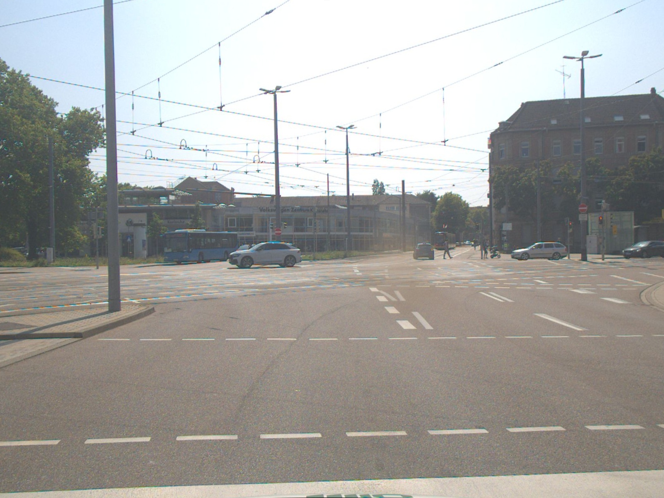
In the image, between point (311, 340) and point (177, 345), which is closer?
point (177, 345)

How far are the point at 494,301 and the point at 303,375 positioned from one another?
11.8 metres

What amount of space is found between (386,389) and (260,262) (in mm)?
38183

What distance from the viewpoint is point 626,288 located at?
2300 centimetres

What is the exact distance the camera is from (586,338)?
11.5 meters

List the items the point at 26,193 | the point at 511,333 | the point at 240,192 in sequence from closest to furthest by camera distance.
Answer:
the point at 511,333 < the point at 240,192 < the point at 26,193

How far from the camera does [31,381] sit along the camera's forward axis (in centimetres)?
753

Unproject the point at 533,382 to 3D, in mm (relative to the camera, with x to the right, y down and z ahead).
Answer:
(2311, 1461, 7709)

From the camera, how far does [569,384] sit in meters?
7.60

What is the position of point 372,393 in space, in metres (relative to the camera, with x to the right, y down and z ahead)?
(0.43, 1.47, 7.15)

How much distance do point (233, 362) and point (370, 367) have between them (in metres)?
1.83

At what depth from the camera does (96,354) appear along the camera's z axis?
9.51 m

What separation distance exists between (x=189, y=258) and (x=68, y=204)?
19.1 meters

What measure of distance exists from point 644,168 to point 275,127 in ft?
150

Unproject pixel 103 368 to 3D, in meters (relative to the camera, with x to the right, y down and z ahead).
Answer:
(-2.89, 1.44, 8.43)

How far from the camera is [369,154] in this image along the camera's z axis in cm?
3153

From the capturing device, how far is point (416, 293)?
20.9 metres

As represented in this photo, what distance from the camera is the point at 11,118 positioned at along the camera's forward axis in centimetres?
6208

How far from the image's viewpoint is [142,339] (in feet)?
36.0

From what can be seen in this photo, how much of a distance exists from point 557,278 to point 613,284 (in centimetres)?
275

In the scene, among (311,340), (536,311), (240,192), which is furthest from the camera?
(240,192)

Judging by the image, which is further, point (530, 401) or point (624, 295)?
point (624, 295)

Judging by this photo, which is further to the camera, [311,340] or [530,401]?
[311,340]
